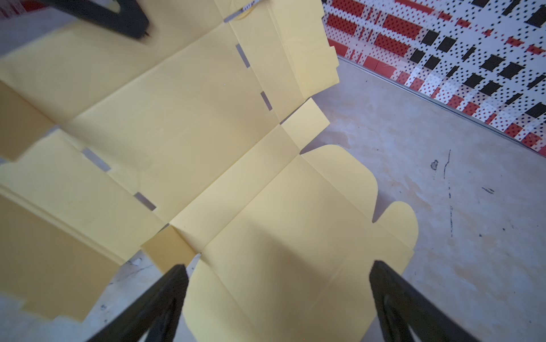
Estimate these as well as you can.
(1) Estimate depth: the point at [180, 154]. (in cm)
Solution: I'd estimate 16.8 cm.
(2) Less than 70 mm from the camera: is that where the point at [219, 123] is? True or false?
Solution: False
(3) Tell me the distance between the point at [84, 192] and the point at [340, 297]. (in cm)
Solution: Around 22.3 cm.
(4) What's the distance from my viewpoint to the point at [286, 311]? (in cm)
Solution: About 17.0 cm from the camera.
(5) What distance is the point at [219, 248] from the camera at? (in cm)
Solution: Depth: 18.8 cm.
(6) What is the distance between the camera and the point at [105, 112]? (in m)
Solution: The point at [105, 112] sits about 0.134 m away.
